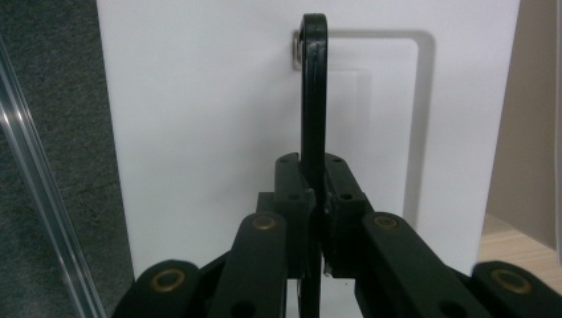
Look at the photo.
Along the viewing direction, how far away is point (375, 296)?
roughly 6.7 cm
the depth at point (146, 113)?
roughly 16.3 cm
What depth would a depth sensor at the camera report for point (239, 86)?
roughly 16.4 cm
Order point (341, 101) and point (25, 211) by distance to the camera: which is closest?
point (341, 101)
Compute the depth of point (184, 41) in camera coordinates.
roughly 15.2 cm
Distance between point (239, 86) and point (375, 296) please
roughly 13.0 cm
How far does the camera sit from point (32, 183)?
roughly 84.7 cm
